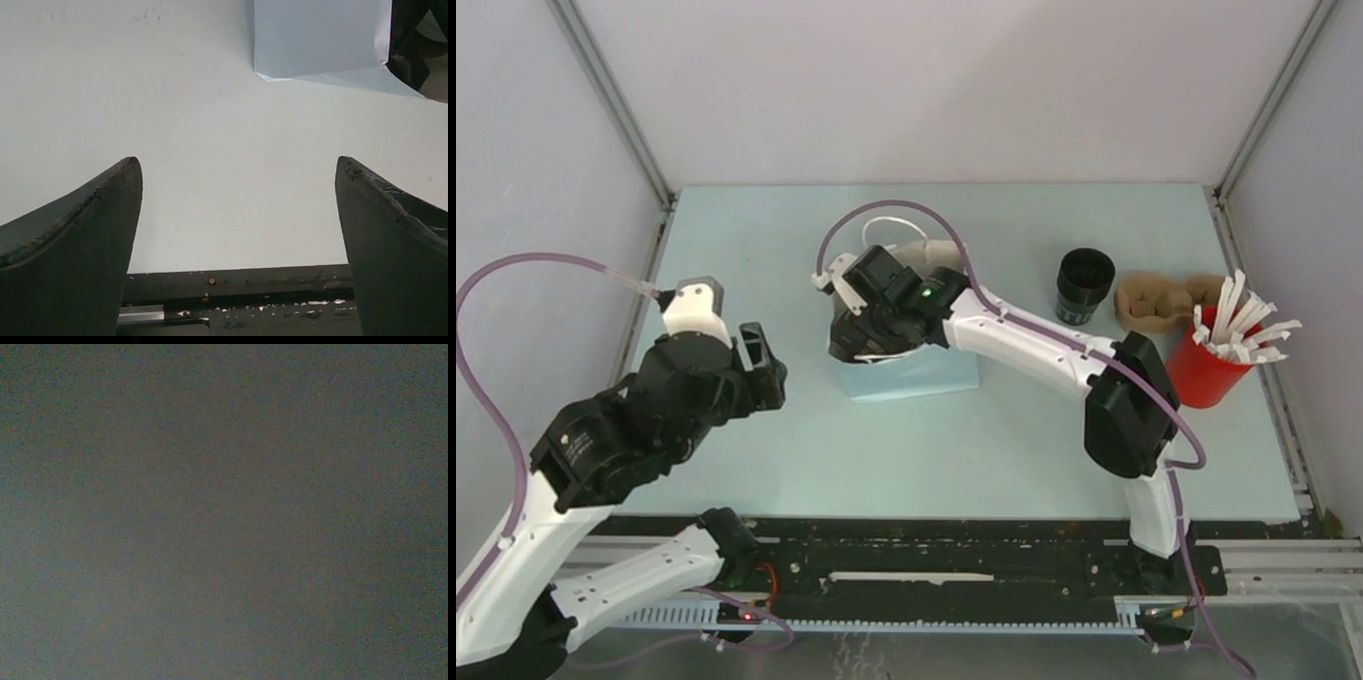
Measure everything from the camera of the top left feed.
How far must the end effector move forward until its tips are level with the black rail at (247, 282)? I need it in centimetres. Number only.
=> 6.0
